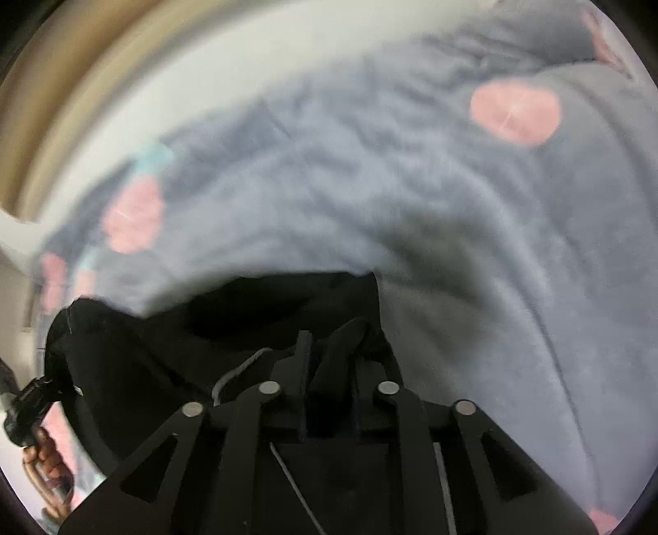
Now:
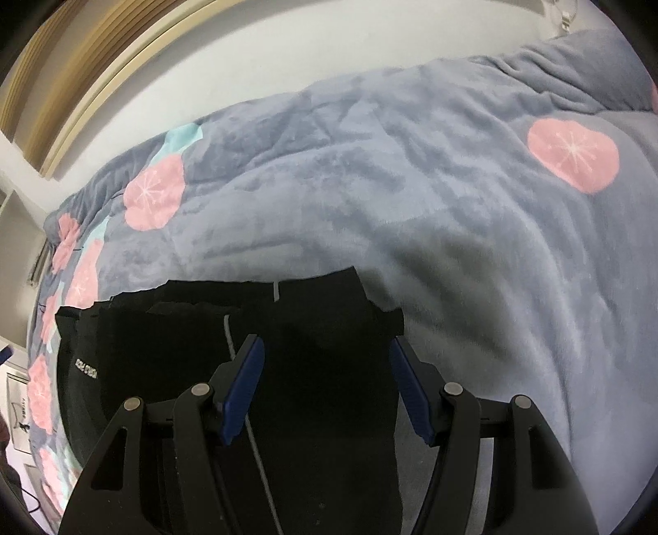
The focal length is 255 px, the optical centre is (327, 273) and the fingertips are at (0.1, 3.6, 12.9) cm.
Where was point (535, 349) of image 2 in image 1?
[503, 291]
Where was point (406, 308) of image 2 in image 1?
[378, 271]
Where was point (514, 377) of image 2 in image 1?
[487, 319]
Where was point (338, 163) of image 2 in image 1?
[300, 159]
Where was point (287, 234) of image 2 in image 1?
[264, 229]
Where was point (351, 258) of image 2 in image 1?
[325, 239]
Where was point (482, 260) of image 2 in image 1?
[439, 221]
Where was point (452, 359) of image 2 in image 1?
[427, 309]
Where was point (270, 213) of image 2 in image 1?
[246, 213]
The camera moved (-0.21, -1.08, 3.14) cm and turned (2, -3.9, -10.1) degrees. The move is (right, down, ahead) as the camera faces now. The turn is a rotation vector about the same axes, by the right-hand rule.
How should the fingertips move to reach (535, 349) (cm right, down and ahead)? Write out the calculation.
Match in image 1: (503, 291)
Lens distortion: too large to triangulate
Estimated depth ~ 15.2 cm
Right of the camera ~ 17.4 cm
Down from the camera ~ 6.3 cm
From the fingertips = (right, down, depth) - fingertips = (17.4, 6.3, 15.2) - (0.1, 3.6, 12.9) = (17.3, 2.7, 2.3) cm
Between the fingers? no
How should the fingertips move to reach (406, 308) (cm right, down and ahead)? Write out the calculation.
Match in image 1: (378, 271)
Lens distortion: too large to triangulate
Estimated depth ~ 20.3 cm
Right of the camera ~ 6.6 cm
Down from the camera ~ 2.8 cm
From the fingertips = (right, down, depth) - fingertips = (6.6, 2.8, 20.3) - (0.1, 3.6, 12.9) = (6.5, -0.8, 7.4) cm
Between the fingers? no
